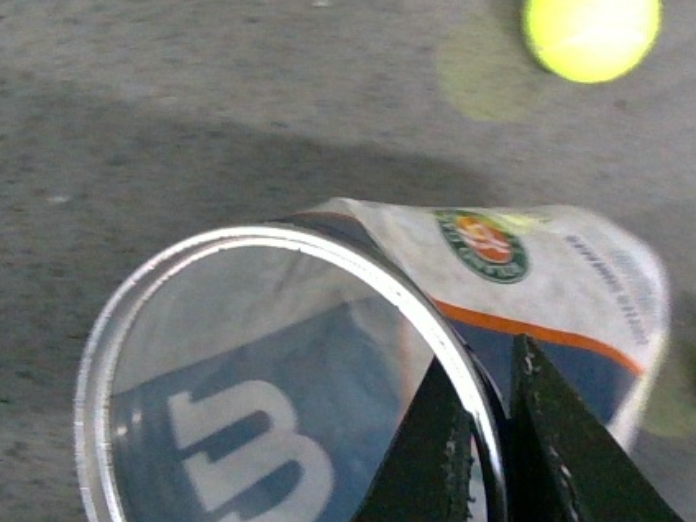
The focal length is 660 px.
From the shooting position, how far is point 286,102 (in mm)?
258

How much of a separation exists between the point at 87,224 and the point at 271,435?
0.10m

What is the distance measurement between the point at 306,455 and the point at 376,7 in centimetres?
23.9

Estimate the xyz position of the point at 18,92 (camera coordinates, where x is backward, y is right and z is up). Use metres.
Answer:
(-0.198, -0.095, 0.049)

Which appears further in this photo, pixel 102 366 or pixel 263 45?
pixel 263 45

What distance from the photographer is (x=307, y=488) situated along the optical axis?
0.422 feet

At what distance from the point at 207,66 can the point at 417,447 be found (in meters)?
0.20

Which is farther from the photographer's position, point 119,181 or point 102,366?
point 119,181

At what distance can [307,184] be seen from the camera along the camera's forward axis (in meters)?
0.25

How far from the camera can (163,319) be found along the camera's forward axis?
0.12 m

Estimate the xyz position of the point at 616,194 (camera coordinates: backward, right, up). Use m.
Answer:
(-0.399, 0.170, 0.042)

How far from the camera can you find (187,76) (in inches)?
9.24

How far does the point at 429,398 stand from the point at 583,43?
286 millimetres

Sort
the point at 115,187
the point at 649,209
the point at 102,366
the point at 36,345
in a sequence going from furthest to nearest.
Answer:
the point at 649,209 > the point at 115,187 > the point at 36,345 > the point at 102,366

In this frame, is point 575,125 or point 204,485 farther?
point 575,125

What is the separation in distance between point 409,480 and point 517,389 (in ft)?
0.07

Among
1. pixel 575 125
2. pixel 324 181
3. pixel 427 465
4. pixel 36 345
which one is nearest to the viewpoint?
pixel 427 465

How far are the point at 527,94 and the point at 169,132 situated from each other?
223 mm

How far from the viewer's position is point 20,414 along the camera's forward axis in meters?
0.18

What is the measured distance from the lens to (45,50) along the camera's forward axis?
0.20 metres

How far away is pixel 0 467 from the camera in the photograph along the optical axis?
17.5cm

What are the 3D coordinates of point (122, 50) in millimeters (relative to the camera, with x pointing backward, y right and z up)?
(-221, -74, 70)

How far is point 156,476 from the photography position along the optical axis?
124mm
